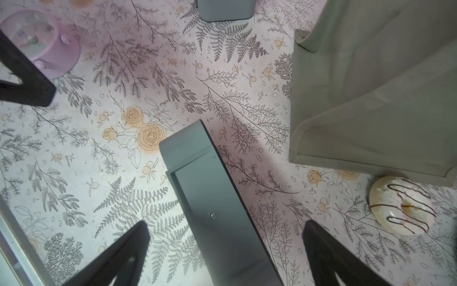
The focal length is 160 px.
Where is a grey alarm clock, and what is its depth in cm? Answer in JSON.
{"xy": [210, 198], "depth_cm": 12.0}
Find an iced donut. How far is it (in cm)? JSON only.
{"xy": [402, 205], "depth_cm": 21.7}
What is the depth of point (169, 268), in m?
0.197
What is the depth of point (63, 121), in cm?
22.6
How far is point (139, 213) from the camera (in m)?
0.208
